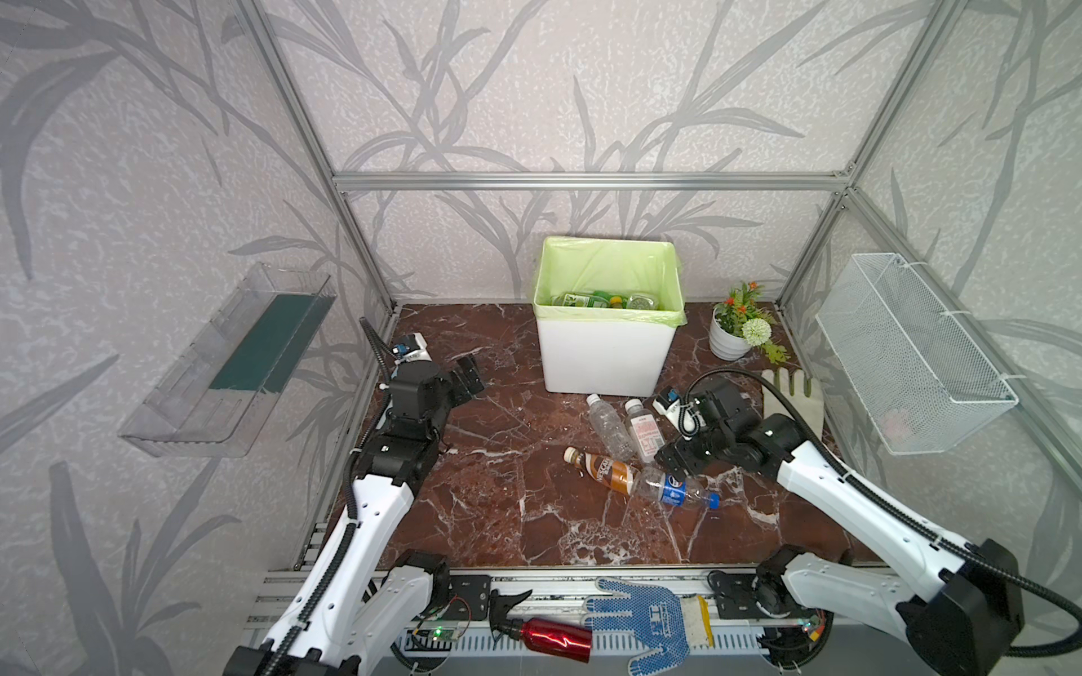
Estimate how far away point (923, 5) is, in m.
0.743
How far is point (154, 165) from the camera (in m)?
0.579
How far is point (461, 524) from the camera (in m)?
0.839
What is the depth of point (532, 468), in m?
0.913
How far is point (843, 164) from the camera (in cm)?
96.6
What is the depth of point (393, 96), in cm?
84.5
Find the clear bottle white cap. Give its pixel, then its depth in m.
(611, 431), 0.955 m
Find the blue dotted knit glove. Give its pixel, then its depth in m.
(656, 615), 0.726 m
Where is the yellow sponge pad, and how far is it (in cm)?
(696, 612), 73.0 cm
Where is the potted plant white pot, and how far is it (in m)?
(740, 324), 1.005 m
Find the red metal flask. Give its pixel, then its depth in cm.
(573, 642), 67.0 cm
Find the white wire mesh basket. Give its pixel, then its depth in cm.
(914, 391), 79.2 cm
